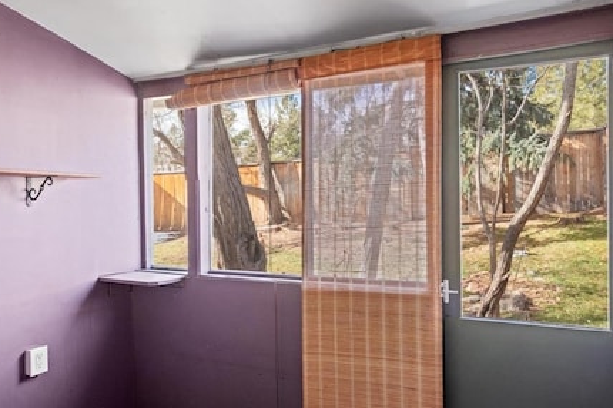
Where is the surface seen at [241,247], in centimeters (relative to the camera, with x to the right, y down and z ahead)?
(-36, 26, 270)

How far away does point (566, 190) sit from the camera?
5.76 feet

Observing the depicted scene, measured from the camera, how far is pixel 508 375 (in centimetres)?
184

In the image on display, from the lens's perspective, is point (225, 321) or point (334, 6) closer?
point (334, 6)

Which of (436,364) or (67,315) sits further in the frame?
(67,315)

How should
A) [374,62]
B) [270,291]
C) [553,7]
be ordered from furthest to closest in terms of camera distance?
[270,291] → [374,62] → [553,7]

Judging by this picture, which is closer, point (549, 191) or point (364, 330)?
point (549, 191)

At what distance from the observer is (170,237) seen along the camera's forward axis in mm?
2970

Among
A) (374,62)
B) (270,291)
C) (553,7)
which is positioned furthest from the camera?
(270,291)

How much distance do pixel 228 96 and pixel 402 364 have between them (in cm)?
163

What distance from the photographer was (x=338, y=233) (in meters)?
2.19

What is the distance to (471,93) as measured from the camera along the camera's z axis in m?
1.96

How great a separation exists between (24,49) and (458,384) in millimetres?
2624

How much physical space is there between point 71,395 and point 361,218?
1.88 m

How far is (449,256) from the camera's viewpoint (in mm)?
1981

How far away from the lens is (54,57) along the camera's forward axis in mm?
2558

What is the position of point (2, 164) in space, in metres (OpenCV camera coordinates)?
(-1.41, -0.18, 2.34)

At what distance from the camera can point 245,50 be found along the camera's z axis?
241 cm

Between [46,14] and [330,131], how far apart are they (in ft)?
4.82

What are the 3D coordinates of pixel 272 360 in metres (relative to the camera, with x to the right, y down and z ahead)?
(-0.17, 0.84, 2.46)

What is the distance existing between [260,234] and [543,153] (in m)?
1.55

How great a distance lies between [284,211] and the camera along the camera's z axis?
252 cm

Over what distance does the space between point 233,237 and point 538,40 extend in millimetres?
1900
